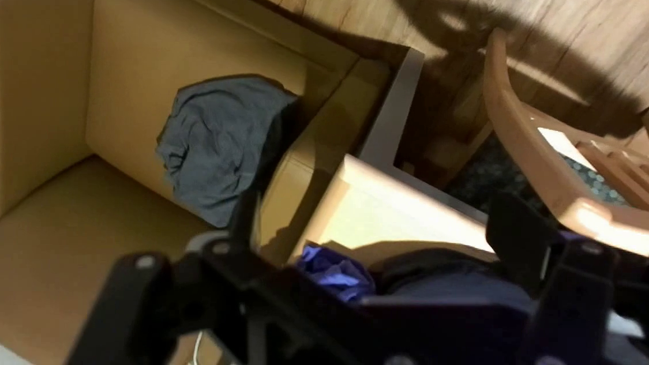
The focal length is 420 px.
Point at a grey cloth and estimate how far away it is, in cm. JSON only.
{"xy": [222, 139], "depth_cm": 87.0}
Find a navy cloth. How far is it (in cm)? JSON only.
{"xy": [337, 273], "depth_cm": 55.3}
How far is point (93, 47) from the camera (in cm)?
100.6
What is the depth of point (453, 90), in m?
1.233
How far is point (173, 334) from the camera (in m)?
0.111
